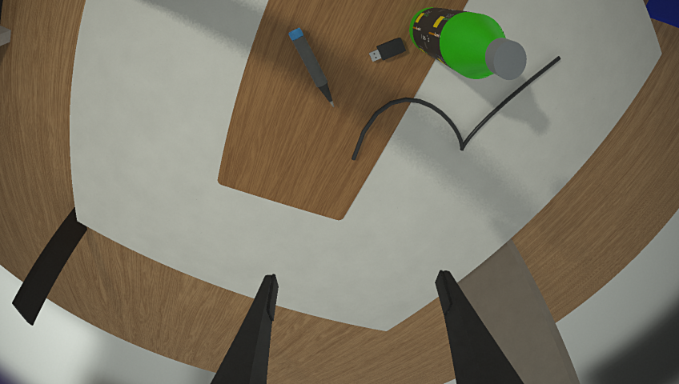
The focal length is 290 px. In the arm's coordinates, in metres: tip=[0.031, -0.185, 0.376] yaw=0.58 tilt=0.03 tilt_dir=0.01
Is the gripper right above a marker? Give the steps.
Marker: pixel (311, 62)
Going straight down, the gripper lands at: (337, 92)
Offset right in the image ≈ -0.031 m
Offset up in the image ≈ 0.044 m
Image right, in the arm's axes = (cos(yaw), sin(yaw)) = (cos(0.58), sin(0.58)) = (0.836, 0.548)
Image up, in the arm's axes = (-sin(yaw), cos(yaw)) = (-0.548, 0.836)
Move = offset right × image right + offset up × image up = -0.031 × (0.836, 0.548) + 0.044 × (-0.548, 0.836) = (-0.050, 0.020) m
Goal = tip + move = (0.031, -0.185) + (-0.050, 0.020) = (-0.019, -0.165) m
Distance to move = √((-0.050)² + 0.020²) = 0.054 m
Lined up (within 0.02 m)? 0.054 ≥ 0.02, so no
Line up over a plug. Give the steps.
Plug: pixel (387, 50)
Going straight down, the gripper lands at: (337, 92)
Offset right in the image ≈ 0.061 m
Offset up in the image ≈ 0.058 m
Image right, in the arm's axes = (cos(yaw), sin(yaw)) = (cos(0.58), sin(0.58)) = (0.836, 0.548)
Image up, in the arm's axes = (-sin(yaw), cos(yaw)) = (-0.548, 0.836)
Move = offset right × image right + offset up × image up = 0.061 × (0.836, 0.548) + 0.058 × (-0.548, 0.836) = (0.019, 0.082) m
Goal = tip + move = (0.031, -0.185) + (0.019, 0.082) = (0.050, -0.103) m
Distance to move = √(0.019² + 0.082²) = 0.084 m
Already lined up (within 0.02 m)? 0.084 ≥ 0.02, so no
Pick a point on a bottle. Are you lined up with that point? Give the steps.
Bottle: pixel (467, 43)
Going straight down, the gripper lands at: (337, 92)
Offset right in the image ≈ 0.097 m
Offset up in the image ≈ 0.090 m
Image right, in the arm's axes = (cos(yaw), sin(yaw)) = (cos(0.58), sin(0.58)) = (0.836, 0.548)
Image up, in the arm's axes = (-sin(yaw), cos(yaw)) = (-0.548, 0.836)
Move = offset right × image right + offset up × image up = 0.097 × (0.836, 0.548) + 0.090 × (-0.548, 0.836) = (0.032, 0.128) m
Goal = tip + move = (0.031, -0.185) + (0.032, 0.128) = (0.063, -0.057) m
Distance to move = √(0.032² + 0.128²) = 0.132 m
Lined up (within 0.02 m)? 0.132 ≥ 0.02, so no
